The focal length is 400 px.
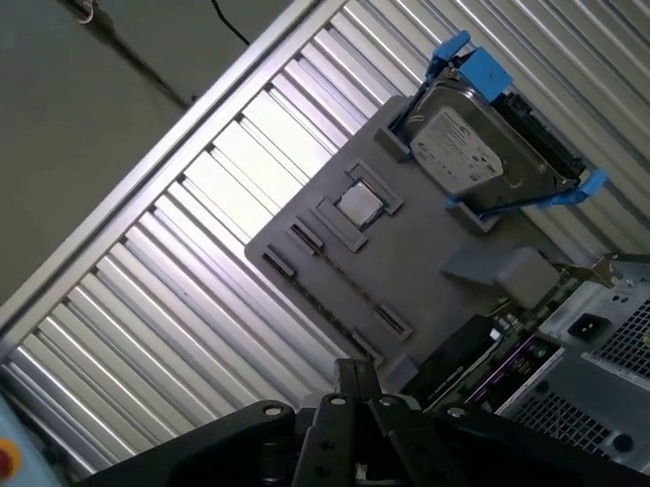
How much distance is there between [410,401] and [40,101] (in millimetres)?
1393

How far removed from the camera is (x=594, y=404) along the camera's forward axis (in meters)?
0.262

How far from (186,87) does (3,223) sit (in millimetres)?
662

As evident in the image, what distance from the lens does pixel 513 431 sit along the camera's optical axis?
0.098m

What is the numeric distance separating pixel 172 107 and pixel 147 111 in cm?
7.0

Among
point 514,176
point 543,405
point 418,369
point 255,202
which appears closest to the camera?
point 514,176

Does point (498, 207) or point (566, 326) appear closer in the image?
point (498, 207)

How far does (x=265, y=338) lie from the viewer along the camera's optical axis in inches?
14.84

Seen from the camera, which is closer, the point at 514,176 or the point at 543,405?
the point at 514,176

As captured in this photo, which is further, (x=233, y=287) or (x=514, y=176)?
(x=233, y=287)

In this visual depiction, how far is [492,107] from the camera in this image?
0.726 ft

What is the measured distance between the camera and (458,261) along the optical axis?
0.345m

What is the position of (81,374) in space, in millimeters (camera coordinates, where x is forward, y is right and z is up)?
(376, -231, -120)

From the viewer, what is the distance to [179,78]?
1.131 meters

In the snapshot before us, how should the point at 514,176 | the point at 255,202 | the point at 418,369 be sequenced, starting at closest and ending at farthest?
the point at 514,176 → the point at 418,369 → the point at 255,202

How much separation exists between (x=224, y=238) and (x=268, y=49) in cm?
18.0

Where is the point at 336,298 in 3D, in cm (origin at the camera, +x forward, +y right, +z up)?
(36.9, 1.0, -4.6)

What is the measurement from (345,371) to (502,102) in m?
0.172

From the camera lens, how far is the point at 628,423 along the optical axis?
0.767ft

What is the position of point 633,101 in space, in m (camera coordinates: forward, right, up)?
(0.377, 0.292, 0.139)

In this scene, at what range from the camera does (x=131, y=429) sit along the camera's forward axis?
378 millimetres

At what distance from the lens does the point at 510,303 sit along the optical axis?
321 millimetres

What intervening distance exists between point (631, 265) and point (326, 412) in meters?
0.357
